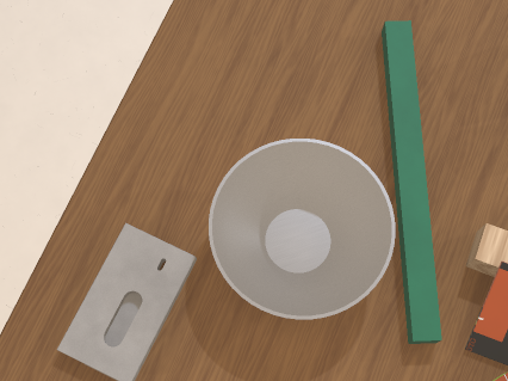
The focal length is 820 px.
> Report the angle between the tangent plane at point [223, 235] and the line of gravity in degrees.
Approx. 40°
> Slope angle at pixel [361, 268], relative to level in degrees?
Approx. 49°
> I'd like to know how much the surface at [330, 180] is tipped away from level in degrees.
Approx. 48°
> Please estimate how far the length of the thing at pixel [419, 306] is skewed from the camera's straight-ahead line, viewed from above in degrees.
Approx. 5°
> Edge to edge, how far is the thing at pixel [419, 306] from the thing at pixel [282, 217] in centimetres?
Approx. 2.9 centimetres
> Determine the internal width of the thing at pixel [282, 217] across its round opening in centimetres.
Approx. 14.2 centimetres
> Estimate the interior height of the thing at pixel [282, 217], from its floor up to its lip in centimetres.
Approx. 4.9 centimetres
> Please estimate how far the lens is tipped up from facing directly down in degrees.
Approx. 17°
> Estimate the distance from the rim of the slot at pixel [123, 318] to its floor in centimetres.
Approx. 0.9 centimetres
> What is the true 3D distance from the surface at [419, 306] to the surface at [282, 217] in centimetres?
Approx. 13.6 centimetres
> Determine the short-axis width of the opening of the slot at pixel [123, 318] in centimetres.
Approx. 1.6 centimetres
